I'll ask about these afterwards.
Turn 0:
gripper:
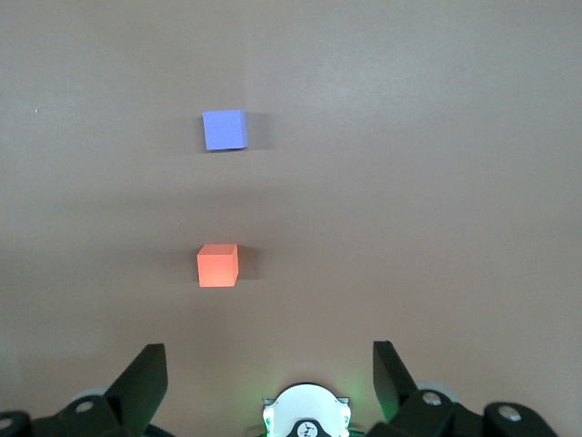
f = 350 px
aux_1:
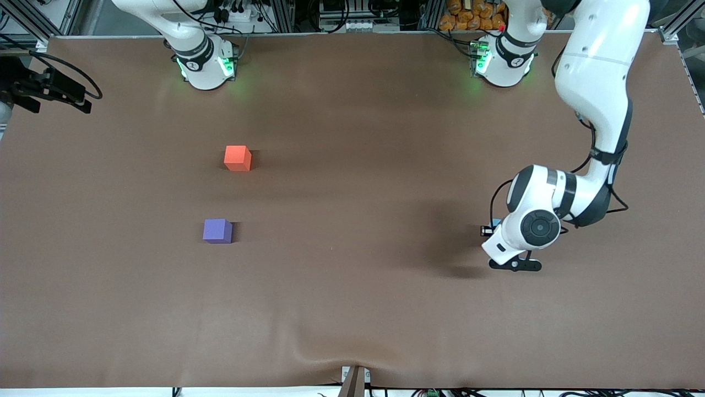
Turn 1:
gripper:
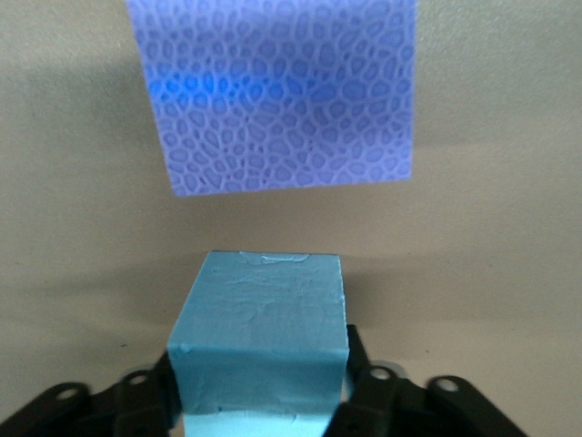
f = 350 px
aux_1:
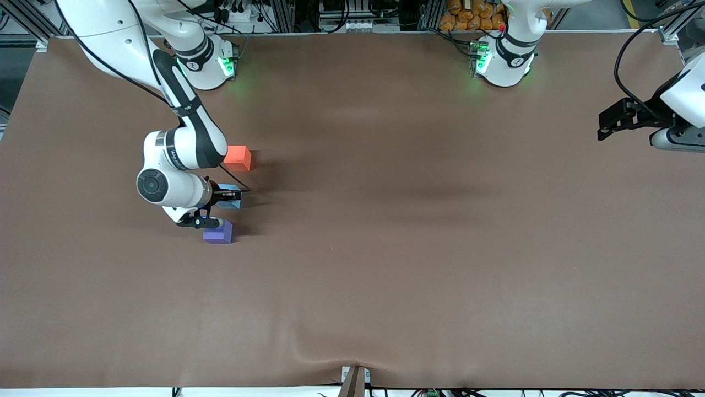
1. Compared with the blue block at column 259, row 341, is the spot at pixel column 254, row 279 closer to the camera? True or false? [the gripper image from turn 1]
False.
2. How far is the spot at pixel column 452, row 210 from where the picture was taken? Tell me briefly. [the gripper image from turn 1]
It's about 15 centimetres away.
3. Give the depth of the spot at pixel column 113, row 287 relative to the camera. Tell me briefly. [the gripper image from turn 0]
69 centimetres or so.
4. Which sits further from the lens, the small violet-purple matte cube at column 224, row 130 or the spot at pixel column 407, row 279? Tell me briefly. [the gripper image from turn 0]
the spot at pixel column 407, row 279
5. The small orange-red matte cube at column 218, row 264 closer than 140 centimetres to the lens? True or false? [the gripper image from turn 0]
True.
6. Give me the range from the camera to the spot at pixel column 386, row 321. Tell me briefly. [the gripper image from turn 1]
The camera is 17 centimetres from the spot at pixel column 386, row 321.
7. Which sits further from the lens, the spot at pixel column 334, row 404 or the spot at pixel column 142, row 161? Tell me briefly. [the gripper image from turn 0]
That would be the spot at pixel column 334, row 404.
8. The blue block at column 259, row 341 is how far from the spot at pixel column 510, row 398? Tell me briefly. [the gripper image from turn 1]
Around 16 centimetres.
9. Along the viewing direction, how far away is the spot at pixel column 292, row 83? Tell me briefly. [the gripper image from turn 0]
Its depth is about 59 centimetres.
